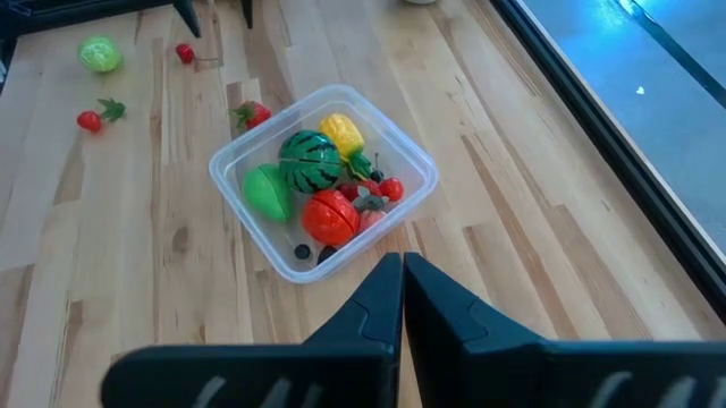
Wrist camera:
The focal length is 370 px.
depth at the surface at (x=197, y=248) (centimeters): 38.6
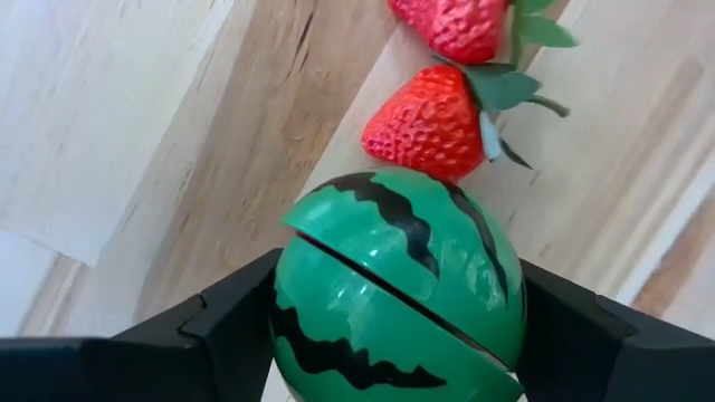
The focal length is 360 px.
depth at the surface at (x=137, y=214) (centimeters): 11.2
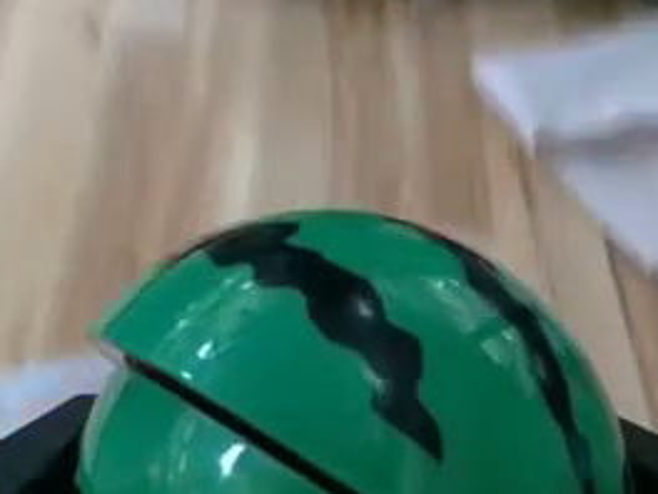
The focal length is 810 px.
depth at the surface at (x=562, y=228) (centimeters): 41.3
